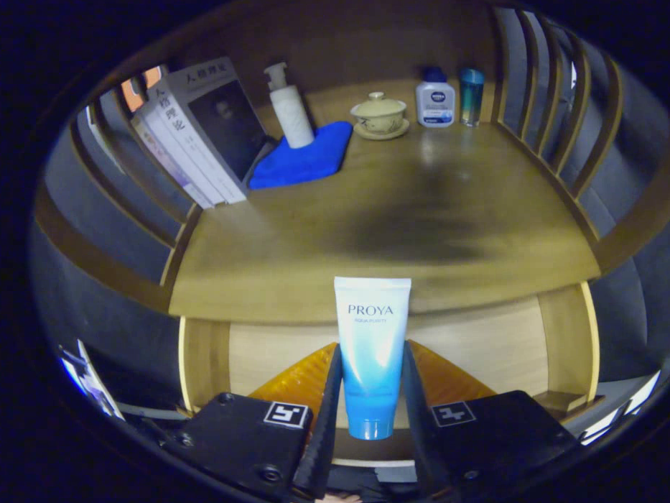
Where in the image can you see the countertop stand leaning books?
(197, 128)

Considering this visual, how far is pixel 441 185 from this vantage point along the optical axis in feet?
0.767

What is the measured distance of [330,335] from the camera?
0.279 metres

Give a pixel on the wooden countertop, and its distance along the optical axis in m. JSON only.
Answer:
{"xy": [383, 229], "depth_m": 0.222}

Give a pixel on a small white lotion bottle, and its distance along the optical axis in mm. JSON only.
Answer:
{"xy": [434, 100], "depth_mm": 251}

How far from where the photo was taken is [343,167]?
29.6 cm

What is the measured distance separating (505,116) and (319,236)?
1.252ft

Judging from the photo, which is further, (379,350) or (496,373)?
(496,373)

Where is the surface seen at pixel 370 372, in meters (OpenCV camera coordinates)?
(0.017, 0.077, 0.111)

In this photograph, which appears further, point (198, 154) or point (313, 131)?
point (313, 131)

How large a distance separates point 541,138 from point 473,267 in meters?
0.239

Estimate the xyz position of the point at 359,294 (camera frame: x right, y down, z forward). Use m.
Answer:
(0.012, 0.026, 0.117)

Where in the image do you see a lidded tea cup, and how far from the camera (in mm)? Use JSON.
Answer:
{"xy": [379, 116], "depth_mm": 258}

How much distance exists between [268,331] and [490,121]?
557 millimetres

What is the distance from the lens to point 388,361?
0.111 m

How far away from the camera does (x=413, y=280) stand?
0.185 meters

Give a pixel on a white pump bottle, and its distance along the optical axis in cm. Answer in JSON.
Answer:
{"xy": [290, 111], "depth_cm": 28.2}

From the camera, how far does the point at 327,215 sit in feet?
0.829

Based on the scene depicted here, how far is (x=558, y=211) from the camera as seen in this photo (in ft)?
0.549

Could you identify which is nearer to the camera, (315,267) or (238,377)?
(315,267)

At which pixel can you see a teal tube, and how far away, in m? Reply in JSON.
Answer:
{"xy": [471, 96], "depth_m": 0.239}

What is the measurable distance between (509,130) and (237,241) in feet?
1.490

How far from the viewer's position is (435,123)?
0.295 meters
